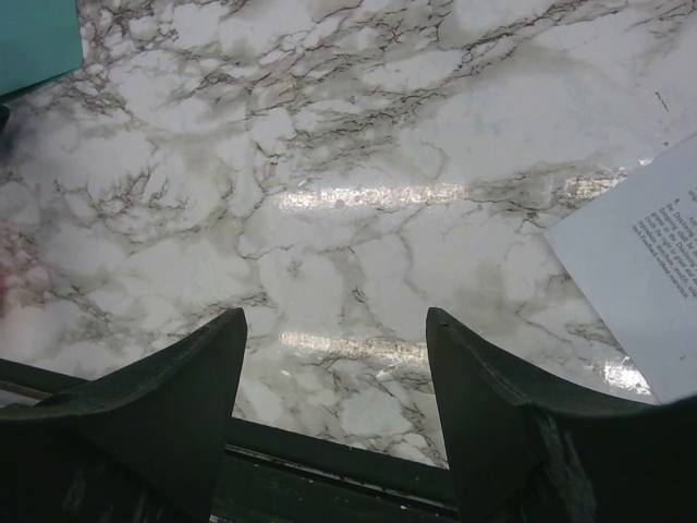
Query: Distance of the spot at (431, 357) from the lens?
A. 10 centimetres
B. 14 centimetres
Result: B.
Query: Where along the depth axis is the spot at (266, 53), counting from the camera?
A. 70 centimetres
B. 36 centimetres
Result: B.
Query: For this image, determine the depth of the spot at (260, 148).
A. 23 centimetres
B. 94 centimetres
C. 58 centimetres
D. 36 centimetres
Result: D.
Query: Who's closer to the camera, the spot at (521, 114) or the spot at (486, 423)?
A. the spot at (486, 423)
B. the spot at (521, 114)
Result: A.
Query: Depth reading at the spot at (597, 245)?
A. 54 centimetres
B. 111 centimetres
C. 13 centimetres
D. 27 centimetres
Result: D.
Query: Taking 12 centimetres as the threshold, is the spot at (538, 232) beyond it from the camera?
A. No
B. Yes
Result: B.
